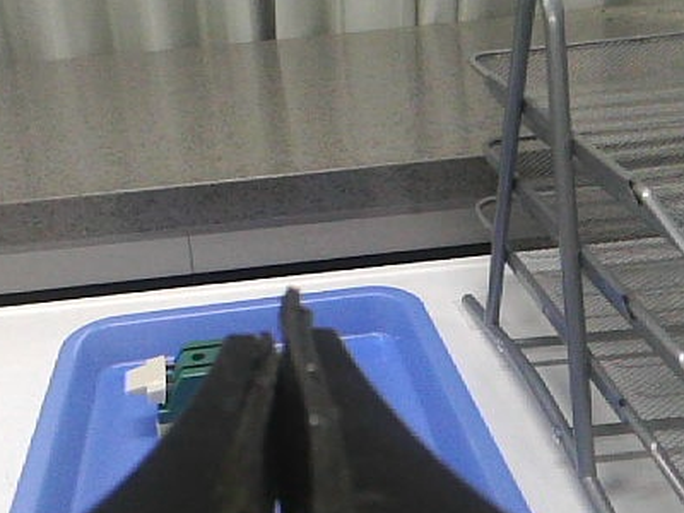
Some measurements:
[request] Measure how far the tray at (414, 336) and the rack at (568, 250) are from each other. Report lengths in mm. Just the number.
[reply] 173
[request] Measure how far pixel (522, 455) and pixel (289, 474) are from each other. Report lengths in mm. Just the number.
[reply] 433
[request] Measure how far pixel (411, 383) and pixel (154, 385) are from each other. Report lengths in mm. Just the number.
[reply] 171
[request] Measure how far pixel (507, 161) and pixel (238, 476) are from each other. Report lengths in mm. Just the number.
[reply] 481
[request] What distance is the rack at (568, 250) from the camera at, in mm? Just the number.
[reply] 441
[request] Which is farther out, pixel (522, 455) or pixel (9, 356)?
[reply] pixel (9, 356)
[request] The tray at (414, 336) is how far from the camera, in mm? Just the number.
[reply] 590
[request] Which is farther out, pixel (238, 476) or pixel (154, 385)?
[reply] pixel (154, 385)
